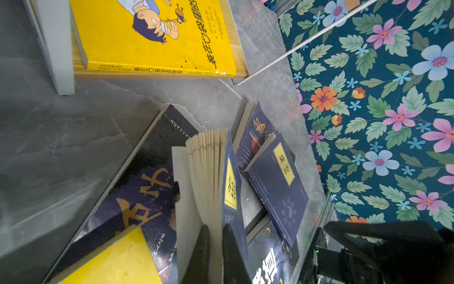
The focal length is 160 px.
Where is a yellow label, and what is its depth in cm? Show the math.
Position in the image: (279, 154)
Edges: (276, 146), (291, 182)
Size in the image = sqrt((291 - 276)^2 + (182 - 146)^2) = 39 px
True size: about 9.0 cm
Depth = focal length * true size / size in the image = 160 * 9.0 / 39 = 36.9 cm
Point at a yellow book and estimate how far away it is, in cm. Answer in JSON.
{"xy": [153, 37], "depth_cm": 17.5}
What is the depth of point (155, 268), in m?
0.153
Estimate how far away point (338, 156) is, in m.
0.636
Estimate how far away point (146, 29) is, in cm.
17.0
